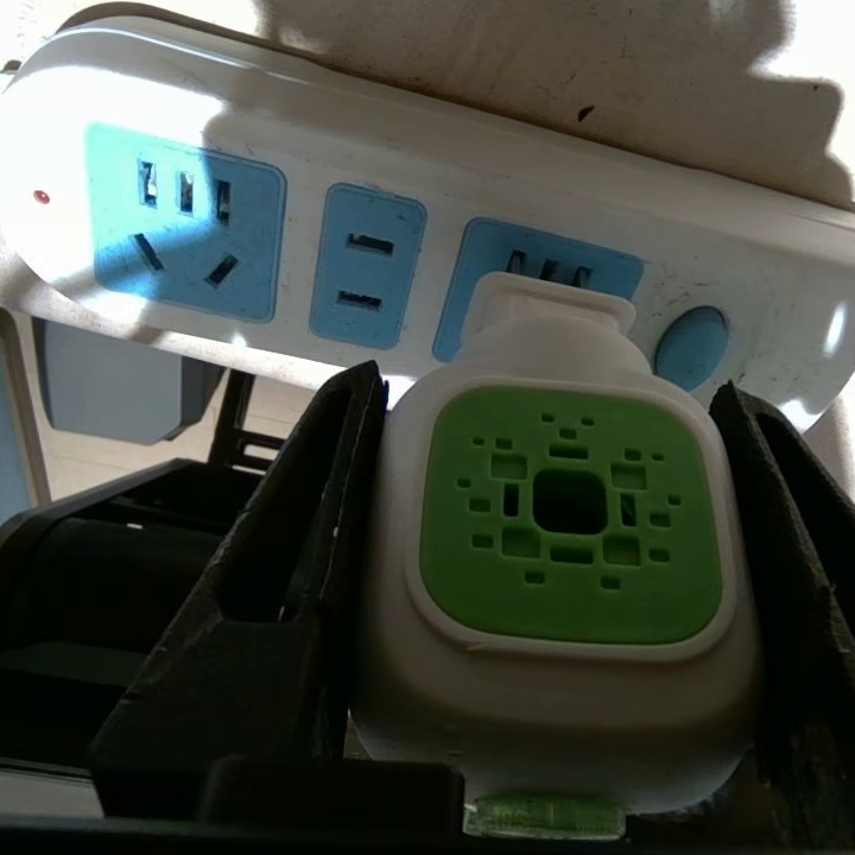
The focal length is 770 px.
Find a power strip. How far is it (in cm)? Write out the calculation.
Location: (272, 206)
Endpoints: (400, 375), (467, 108)
Span in the image = √((467 - 400)² + (375 - 108)²) = 275 px
True span ≈ 5.4 cm
Depth = focal length × true span / span in the image = 770 × 5.4 / 275 = 15.1 cm
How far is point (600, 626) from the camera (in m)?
0.077
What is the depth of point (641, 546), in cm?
8.1
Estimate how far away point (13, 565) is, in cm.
37.1
